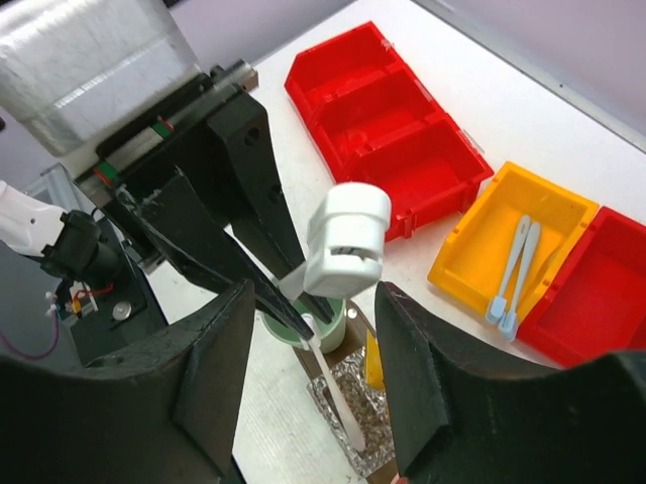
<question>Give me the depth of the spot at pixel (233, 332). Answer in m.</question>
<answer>0.111 m</answer>
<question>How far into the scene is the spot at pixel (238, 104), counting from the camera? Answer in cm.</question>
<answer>14.9 cm</answer>
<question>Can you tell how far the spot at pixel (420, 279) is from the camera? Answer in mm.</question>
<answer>544 mm</answer>
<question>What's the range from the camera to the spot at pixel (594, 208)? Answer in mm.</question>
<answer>461 mm</answer>
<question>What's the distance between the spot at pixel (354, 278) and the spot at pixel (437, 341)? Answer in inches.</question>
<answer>0.9 in</answer>
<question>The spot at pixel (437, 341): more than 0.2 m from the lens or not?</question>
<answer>no</answer>
